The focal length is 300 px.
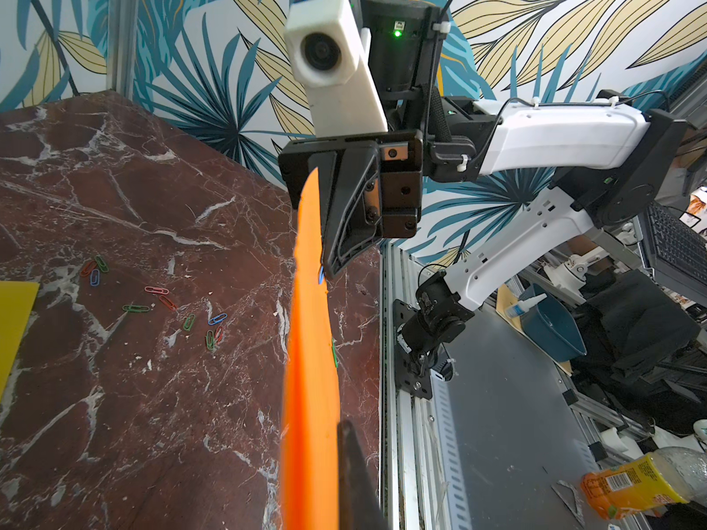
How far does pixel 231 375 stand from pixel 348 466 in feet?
1.12

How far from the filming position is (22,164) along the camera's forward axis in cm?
39.5

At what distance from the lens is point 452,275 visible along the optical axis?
1.624ft

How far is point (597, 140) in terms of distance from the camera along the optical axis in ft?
1.08

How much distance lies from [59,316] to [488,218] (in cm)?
83.2

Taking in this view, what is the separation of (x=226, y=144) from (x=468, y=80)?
22.00 inches

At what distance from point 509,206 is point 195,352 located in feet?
2.44

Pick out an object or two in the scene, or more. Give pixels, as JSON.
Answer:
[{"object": "blue paperclip", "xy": [321, 276]}]

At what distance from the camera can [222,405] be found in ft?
1.11

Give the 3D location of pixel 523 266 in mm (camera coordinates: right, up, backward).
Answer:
(246, -1, -450)

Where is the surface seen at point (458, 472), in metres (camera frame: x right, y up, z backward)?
(0.156, -0.291, -0.456)

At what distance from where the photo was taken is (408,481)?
15.90 inches

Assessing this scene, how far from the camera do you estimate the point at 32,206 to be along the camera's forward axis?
1.193 feet

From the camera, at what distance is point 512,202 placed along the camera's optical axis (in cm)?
75.3

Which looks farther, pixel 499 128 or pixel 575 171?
pixel 575 171

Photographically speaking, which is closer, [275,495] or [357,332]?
[275,495]

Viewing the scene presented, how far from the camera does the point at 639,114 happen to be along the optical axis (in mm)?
332

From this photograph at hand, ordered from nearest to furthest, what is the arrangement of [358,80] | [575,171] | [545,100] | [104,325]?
[358,80], [104,325], [575,171], [545,100]
